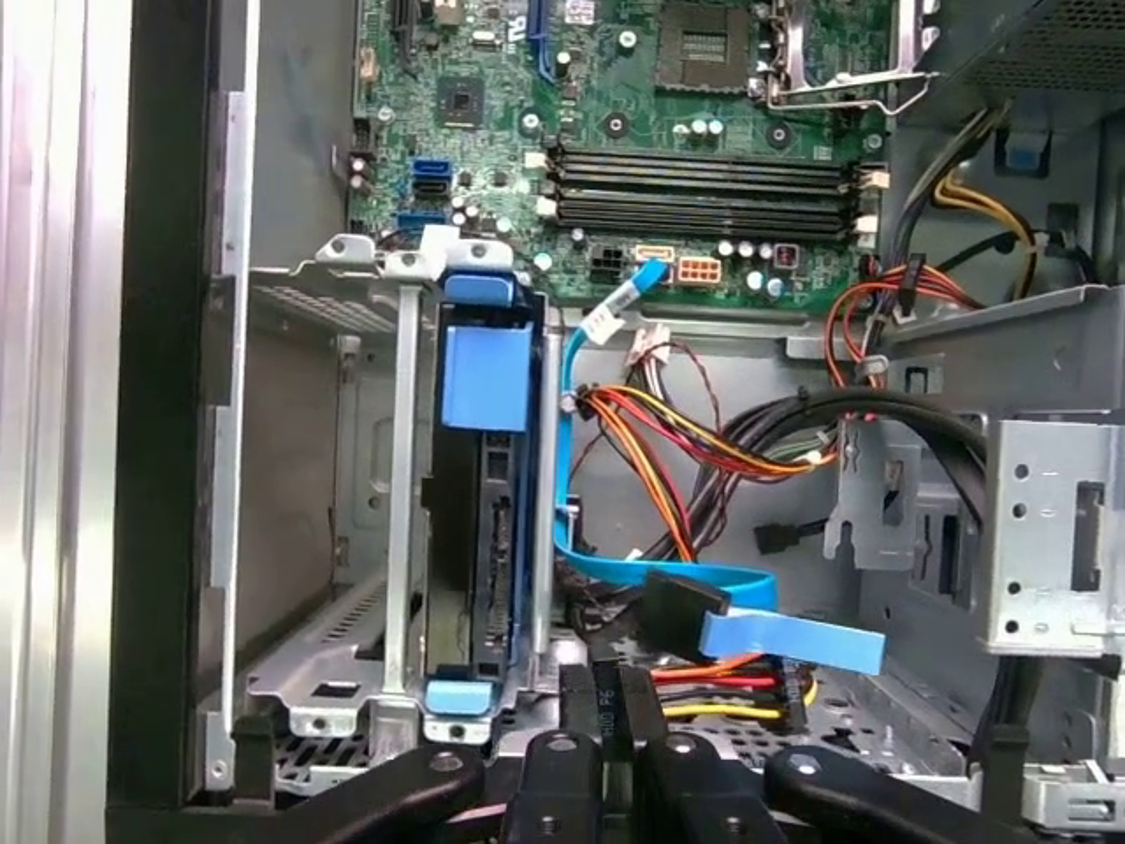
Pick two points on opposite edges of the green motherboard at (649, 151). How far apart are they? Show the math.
Real size: about 24.2 cm
Opposite edges: (356, 143), (881, 158)
Apparent size = sqrt((881 - 356)^2 + (158 - 143)^2) = 525 px
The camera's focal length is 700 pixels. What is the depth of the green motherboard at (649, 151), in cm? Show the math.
Distance from the camera = focal length * real size / apparent size = 700 * 24.2 / 525 = 32.3 cm
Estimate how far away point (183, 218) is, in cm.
16.3
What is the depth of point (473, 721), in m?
0.182
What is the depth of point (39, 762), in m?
0.342
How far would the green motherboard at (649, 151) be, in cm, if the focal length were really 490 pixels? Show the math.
Distance from the camera = focal length * real size / apparent size = 490 * 24.2 / 525 = 22.6 cm
